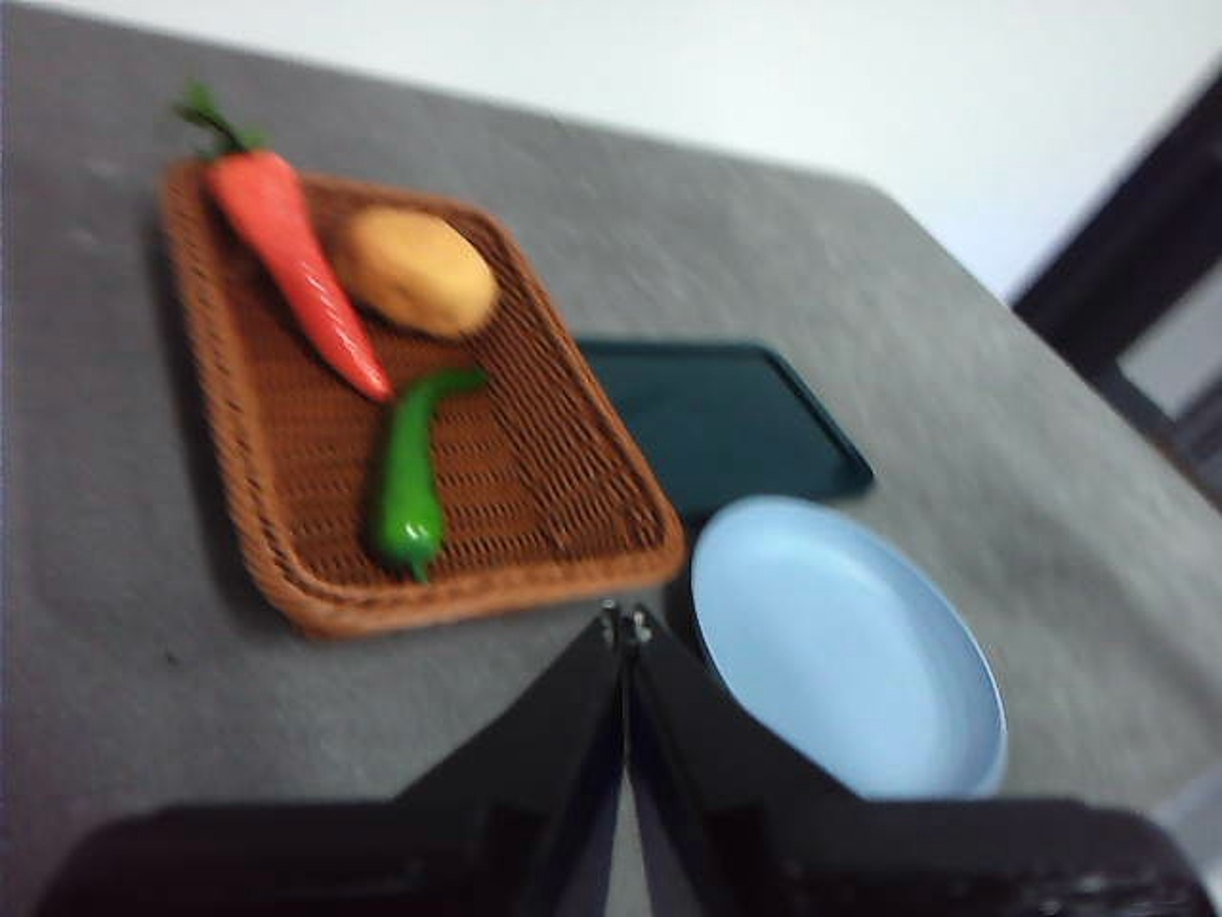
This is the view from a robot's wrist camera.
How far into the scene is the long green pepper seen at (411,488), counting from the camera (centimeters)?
Looks like 38.5 centimeters.
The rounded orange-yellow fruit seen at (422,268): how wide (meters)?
roughly 0.063 meters
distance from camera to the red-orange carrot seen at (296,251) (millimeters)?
432 millimeters from the camera.
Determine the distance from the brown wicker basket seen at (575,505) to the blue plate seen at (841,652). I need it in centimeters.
Somewhere around 18.4 centimeters.
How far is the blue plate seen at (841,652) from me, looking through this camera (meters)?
It's 0.503 meters away.
